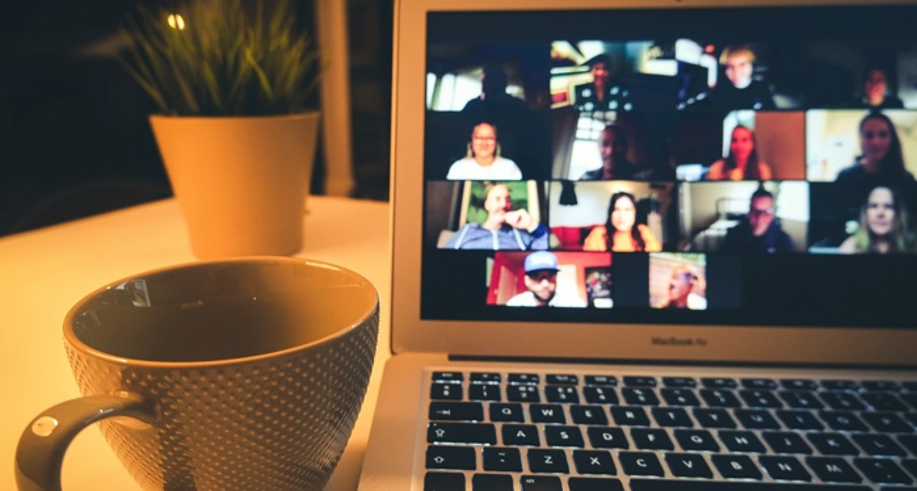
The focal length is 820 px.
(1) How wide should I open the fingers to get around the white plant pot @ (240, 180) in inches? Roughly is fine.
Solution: around 4 inches
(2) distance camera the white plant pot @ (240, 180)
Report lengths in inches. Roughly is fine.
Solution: around 22 inches
